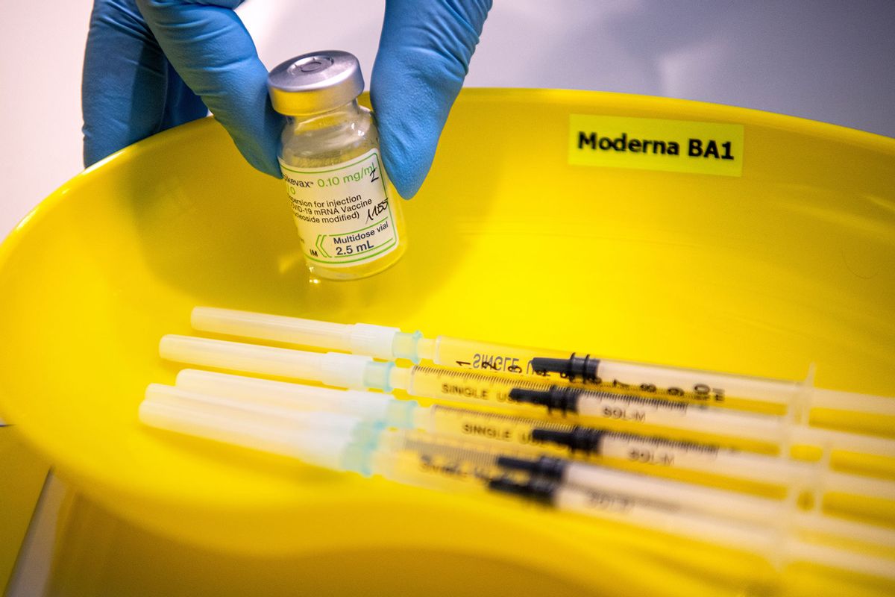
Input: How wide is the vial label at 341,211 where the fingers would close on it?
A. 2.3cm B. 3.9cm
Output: A
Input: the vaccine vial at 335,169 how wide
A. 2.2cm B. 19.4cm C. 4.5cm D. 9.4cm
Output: A
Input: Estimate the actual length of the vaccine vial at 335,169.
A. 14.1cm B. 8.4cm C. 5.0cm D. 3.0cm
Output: C
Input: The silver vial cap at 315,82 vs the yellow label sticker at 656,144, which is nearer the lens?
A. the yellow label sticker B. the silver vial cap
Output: B
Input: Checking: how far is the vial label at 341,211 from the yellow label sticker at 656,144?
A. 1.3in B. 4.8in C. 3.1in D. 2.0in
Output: C
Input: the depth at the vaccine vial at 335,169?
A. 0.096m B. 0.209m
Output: B
